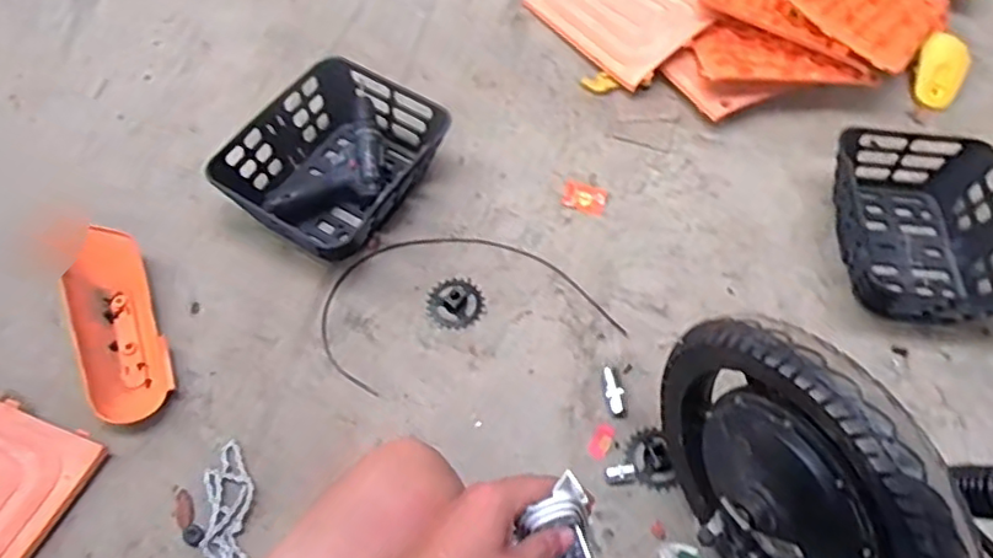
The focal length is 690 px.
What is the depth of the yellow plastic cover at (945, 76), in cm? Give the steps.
Opposite edges: (955, 35), (925, 107)
Physical span ≈ 15.0 cm
Span in the image = √((955 - 925)² + (107 - 35)²) = 78 px
Depth = focal length · physical span / span in the image = 690 · 15.0 / 78 = 132.7 cm
